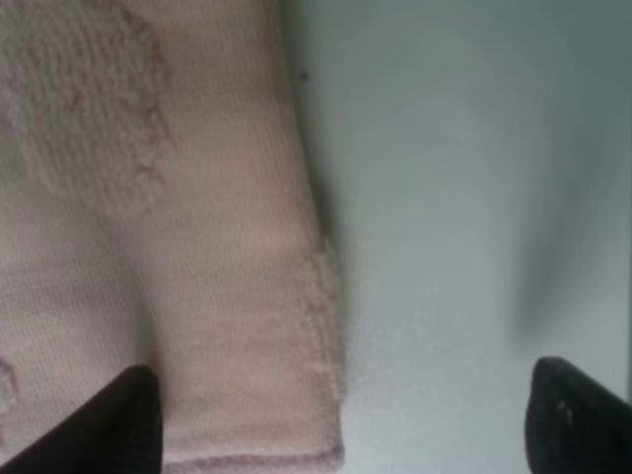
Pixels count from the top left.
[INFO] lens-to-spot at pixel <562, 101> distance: 115 mm.
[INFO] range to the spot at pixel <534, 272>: 125 mm.
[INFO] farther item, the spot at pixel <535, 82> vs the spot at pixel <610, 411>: The spot at pixel <535, 82>.
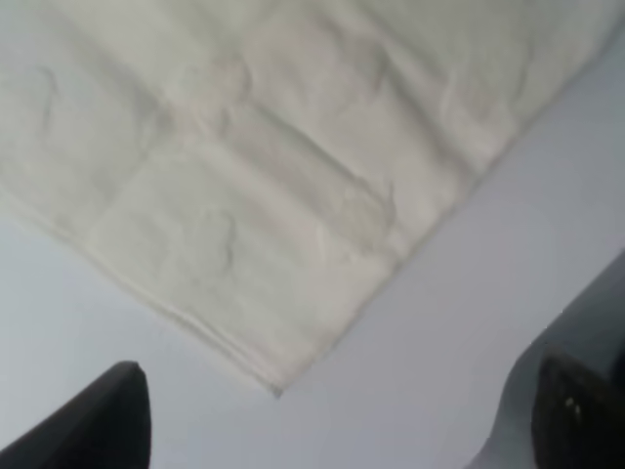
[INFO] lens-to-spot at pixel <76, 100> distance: 231 mm.
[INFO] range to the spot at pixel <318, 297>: 266 mm.
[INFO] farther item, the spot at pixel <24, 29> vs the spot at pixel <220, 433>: The spot at pixel <220, 433>.
